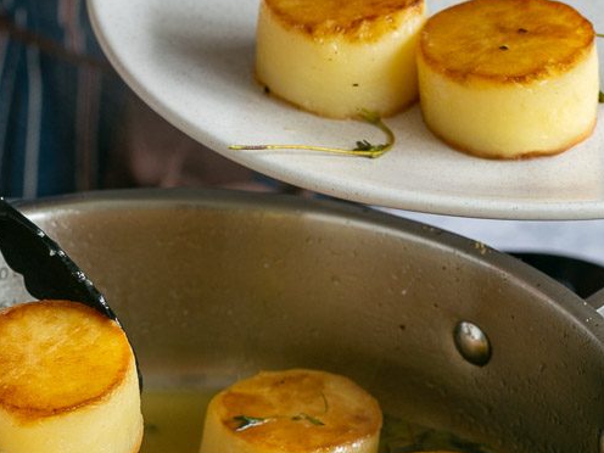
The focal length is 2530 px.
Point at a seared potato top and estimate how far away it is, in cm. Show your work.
Pixel: (505, 39)
Endpoints: (419, 43), (593, 35)
Apparent size = sqrt((593 - 419)**2 + (43 - 35)**2) = 174 px
True size ~ 5.2 cm
Distance from the camera = focal length * true size / apparent size = 2530 * 5.2 / 174 = 75.6 cm
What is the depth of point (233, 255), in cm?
83.8
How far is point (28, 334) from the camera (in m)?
0.741
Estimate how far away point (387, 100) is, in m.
0.772
